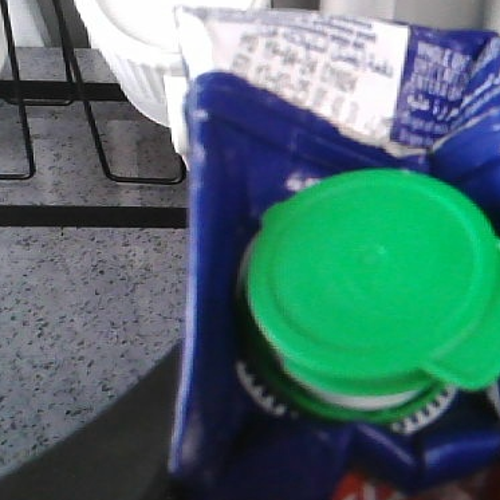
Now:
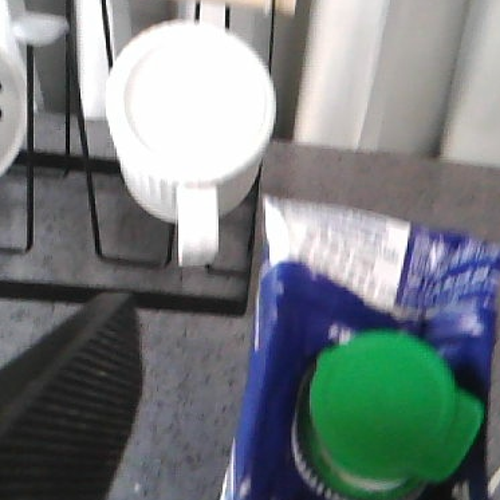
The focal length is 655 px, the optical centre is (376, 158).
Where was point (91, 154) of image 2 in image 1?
[101, 82]
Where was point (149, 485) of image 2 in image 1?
hidden
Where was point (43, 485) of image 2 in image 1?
on the gripper
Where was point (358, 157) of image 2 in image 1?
hidden
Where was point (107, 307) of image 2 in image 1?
on the gripper
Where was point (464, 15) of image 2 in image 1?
out of view
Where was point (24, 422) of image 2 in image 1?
on the gripper
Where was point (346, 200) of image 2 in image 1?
hidden
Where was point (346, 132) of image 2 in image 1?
hidden
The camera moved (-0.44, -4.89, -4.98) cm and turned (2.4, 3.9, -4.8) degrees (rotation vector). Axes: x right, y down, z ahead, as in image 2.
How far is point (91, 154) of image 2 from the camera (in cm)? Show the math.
In image 1: (101, 82)
Lens distortion: small
Corrected for the turn = (101, 82) rotated by (-2.4, -3.9, 4.8) degrees = (55, 83)
Parallax in y = 83 - 154 = -71 px
Pixels from centre = 83 - 158 = -75 px
Depth = (focal length * move down - pixels from centre * move ahead) / parallax = (655 * (-4.89) - (-75) * (-4.98)) / (-71) = (-3202.95 - 373.5) / (-71) = -3576.45 / (-71) = 50.4 cm
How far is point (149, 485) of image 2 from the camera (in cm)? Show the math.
In image 1: hidden, so can't triangulate
Depth by eye: about 31.2 cm
